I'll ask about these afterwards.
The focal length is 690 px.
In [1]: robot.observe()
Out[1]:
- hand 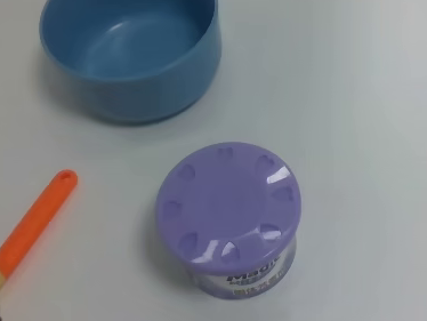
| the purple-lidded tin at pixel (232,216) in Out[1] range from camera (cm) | 35.7 |
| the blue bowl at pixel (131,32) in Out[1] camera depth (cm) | 50.0 |
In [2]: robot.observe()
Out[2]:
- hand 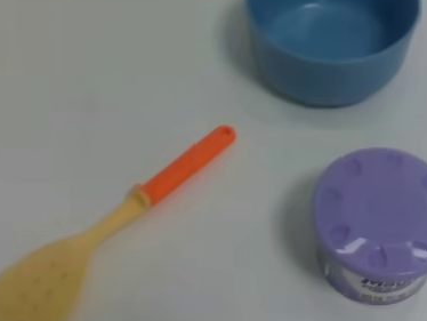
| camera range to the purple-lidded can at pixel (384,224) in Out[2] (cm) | 34.7 |
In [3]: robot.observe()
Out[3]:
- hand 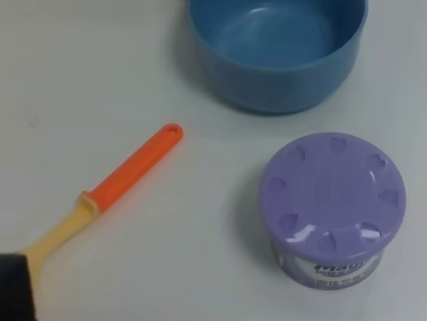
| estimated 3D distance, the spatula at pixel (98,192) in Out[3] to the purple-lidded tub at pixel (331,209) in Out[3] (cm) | 14.4 |
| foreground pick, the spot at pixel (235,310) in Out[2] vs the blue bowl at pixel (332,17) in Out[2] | spot at pixel (235,310) in Out[2] |
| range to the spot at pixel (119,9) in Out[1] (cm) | 49.5 |
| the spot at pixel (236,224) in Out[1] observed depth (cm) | 35.4 |
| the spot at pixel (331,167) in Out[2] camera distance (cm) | 36.6 |
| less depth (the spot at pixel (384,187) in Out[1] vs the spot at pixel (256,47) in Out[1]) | spot at pixel (384,187) in Out[1] |
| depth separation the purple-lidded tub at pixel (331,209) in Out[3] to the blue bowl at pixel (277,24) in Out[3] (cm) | 13.8 |
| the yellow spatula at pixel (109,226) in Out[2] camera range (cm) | 41.2 |
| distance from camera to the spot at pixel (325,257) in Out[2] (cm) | 36.7 |
